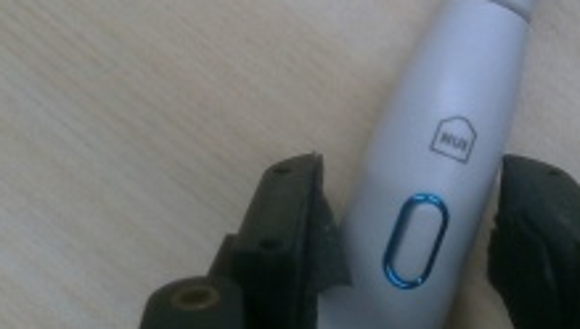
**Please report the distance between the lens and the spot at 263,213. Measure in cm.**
I'd say 8.0 centimetres.

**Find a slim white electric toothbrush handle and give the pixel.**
446,163

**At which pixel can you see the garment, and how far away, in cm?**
I can't spot any garment.

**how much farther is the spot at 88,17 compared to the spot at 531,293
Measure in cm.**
Something like 5.1 centimetres.

